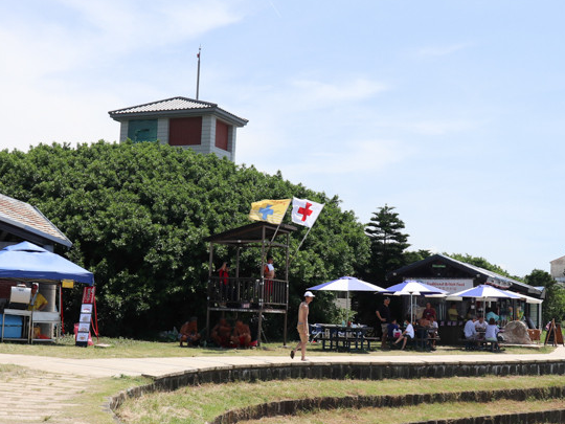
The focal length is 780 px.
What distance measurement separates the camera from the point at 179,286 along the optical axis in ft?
86.3

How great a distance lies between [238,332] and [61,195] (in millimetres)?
11370

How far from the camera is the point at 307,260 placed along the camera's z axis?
29.0 m

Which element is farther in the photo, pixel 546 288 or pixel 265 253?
pixel 546 288

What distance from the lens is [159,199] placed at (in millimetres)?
28273

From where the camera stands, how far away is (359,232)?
3408 cm

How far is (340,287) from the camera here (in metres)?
25.3

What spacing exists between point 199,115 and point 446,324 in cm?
1516

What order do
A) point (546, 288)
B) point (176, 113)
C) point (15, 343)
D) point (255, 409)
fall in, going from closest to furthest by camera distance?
point (255, 409) < point (15, 343) < point (176, 113) < point (546, 288)

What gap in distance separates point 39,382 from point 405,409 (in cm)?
777

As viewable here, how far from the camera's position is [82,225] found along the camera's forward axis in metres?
27.9

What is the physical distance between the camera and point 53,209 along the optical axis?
29.2m

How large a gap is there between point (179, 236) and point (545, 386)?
12808 millimetres

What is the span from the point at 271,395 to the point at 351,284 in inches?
457

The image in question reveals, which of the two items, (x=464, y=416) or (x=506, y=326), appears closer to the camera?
(x=464, y=416)

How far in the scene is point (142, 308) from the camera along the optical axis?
25949mm

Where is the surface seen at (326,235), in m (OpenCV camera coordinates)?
(1.81, 0.94, 31.86)

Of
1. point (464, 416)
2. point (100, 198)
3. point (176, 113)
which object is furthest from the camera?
point (176, 113)

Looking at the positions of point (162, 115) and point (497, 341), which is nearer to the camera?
point (497, 341)

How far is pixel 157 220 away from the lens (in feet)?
91.0

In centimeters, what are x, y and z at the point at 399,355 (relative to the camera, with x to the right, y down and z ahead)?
(338, 415, 2253)

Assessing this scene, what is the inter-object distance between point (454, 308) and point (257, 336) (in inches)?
523

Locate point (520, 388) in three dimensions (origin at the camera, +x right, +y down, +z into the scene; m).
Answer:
(6.02, 4.47, 19.61)
